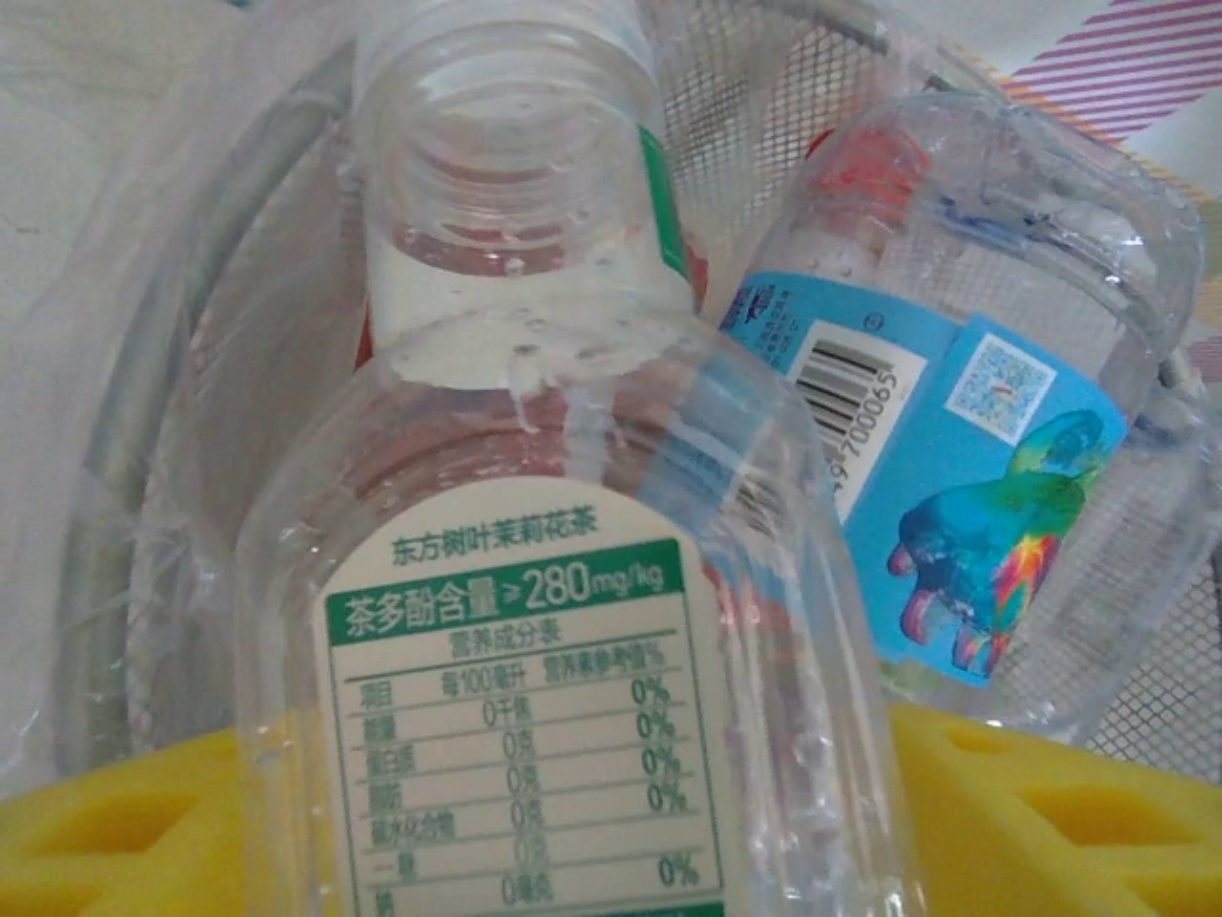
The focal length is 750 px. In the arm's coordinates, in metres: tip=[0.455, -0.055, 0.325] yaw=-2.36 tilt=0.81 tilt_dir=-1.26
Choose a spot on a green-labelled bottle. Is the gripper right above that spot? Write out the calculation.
Green-labelled bottle: at (554, 650)
Where the gripper would land: (526, 724)
Offset right in the picture ≈ -0.020 m (measured parallel to the ground, though from here the point appears right of the landing spot)
Offset up in the picture ≈ 0.011 m
Picture right, in the arm's axes = (cos(yaw), sin(yaw)) = (cos(-2.36), sin(-2.36)) = (-0.710, -0.704)
Picture up, in the arm's axes = (-sin(yaw), cos(yaw)) = (0.704, -0.710)
Move = offset right × picture right + offset up × picture up = -0.020 × (-0.710, -0.704) + 0.011 × (0.704, -0.710) = (0.022, 0.006) m
Goal = tip + move = (0.455, -0.055) + (0.022, 0.006) = (0.477, -0.049) m
Length of the move = √(0.022² + 0.006²) = 0.023 m
Lined up (within 0.02 m)? 0.023 ≥ 0.02, so no
